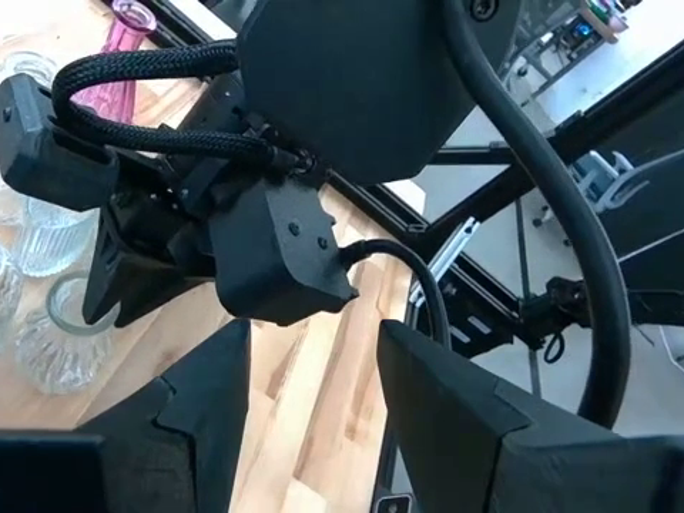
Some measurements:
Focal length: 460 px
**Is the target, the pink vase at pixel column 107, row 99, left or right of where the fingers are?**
left

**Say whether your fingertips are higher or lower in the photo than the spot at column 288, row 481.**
higher

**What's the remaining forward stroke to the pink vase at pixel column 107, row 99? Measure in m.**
0.329

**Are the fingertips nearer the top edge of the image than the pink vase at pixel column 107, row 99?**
no

